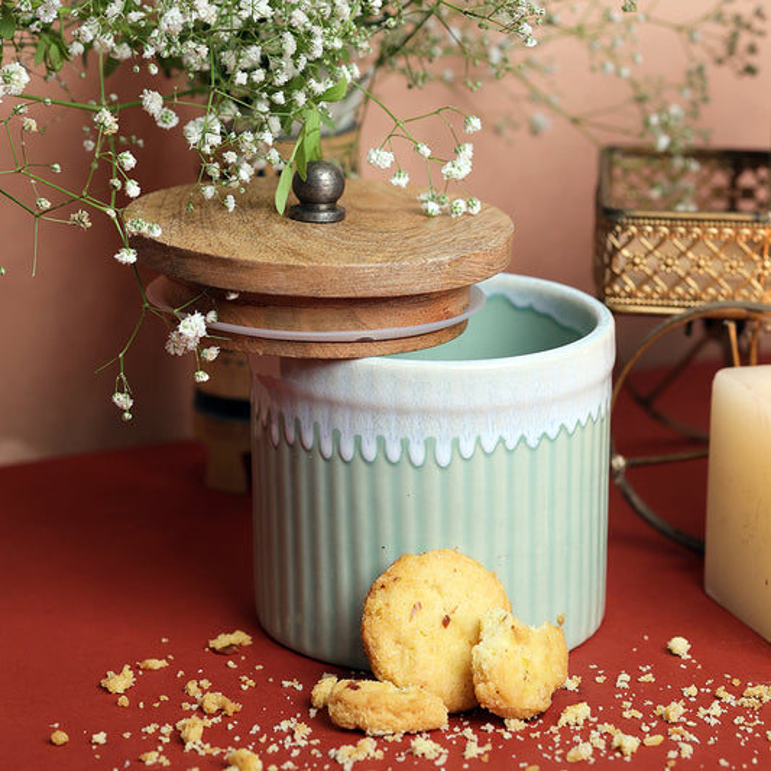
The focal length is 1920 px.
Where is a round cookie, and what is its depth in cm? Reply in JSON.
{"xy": [430, 622], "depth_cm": 63.1}
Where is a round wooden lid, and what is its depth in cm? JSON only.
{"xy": [321, 265], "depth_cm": 60.8}
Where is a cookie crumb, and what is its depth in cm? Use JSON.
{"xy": [356, 752], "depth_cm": 61.2}
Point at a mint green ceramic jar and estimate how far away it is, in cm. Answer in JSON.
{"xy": [437, 467], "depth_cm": 64.6}
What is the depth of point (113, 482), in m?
0.845
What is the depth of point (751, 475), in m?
0.687
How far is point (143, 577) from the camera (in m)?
0.744
